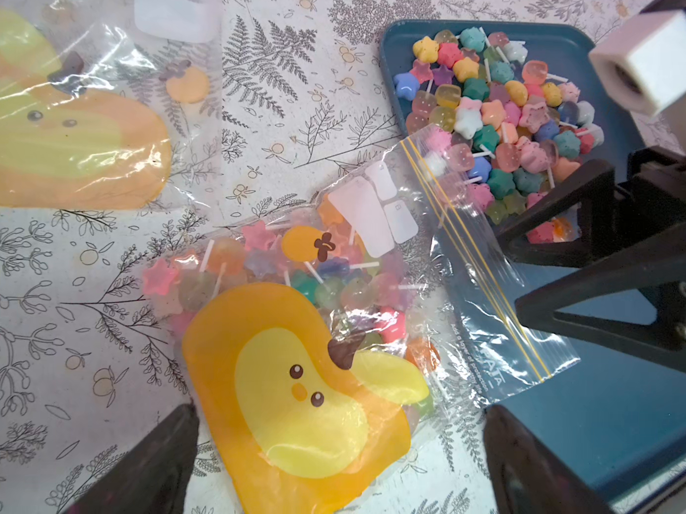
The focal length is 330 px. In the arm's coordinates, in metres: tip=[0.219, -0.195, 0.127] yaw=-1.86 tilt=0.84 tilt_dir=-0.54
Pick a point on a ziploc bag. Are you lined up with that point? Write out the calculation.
Ziploc bag: pixel (52, 79)
Where the gripper would land if lowered vertically: (300, 387)
Gap right in the picture ≈ -0.164 m
Gap up in the picture ≈ 0.173 m
Picture right, in the arm's axes = (cos(yaw), sin(yaw)) = (cos(-1.86), sin(-1.86)) = (-0.285, -0.958)
Picture up, in the arm's axes = (-sin(yaw), cos(yaw)) = (0.958, -0.285)
Move = gap right · picture right + gap up · picture up = -0.164 · (-0.285, -0.958) + 0.173 · (0.958, -0.285) = (0.212, 0.108) m
Target = tip + move = (0.219, -0.195) + (0.212, 0.108) = (0.431, -0.087) m
Distance to move = √(0.212² + 0.108²) = 0.238 m
Lined up (within 0.02 m)? 0.238 ≥ 0.02, so no
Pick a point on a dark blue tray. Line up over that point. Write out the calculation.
Dark blue tray: pixel (620, 414)
Where the gripper would land if lowered vertically: (300, 387)
Gap right in the picture ≈ 0.250 m
Gap up in the picture ≈ -0.026 m
Picture right, in the arm's axes = (cos(yaw), sin(yaw)) = (cos(-1.86), sin(-1.86)) = (-0.285, -0.958)
Picture up, in the arm's axes = (-sin(yaw), cos(yaw)) = (0.958, -0.285)
Move = gap right · picture right + gap up · picture up = 0.250 · (-0.285, -0.958) + (-0.026) · (0.958, -0.285) = (-0.096, -0.232) m
Target = tip + move = (0.219, -0.195) + (-0.096, -0.232) = (0.123, -0.427) m
Distance to move = √((-0.096)² + (-0.232)²) = 0.251 m
Already lined up (within 0.02 m)? 0.251 ≥ 0.02, so no
